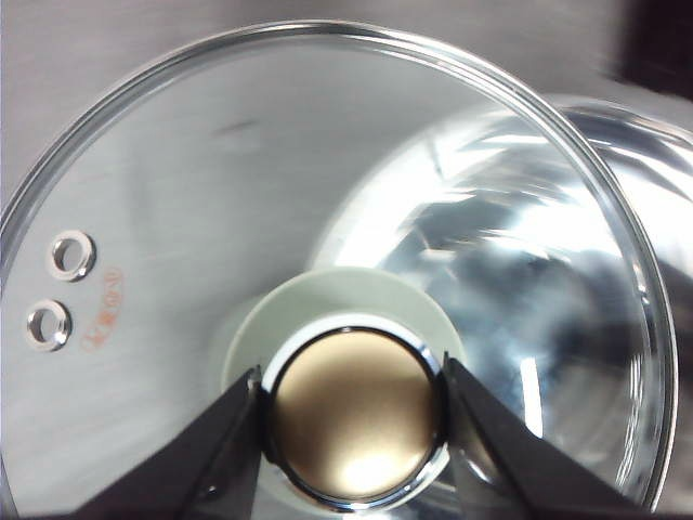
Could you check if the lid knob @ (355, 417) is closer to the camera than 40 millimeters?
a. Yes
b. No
b. No

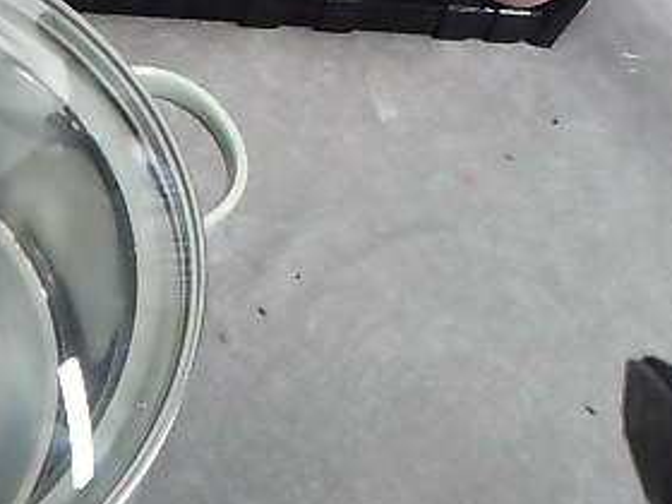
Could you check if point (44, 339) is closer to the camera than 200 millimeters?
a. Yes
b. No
b. No

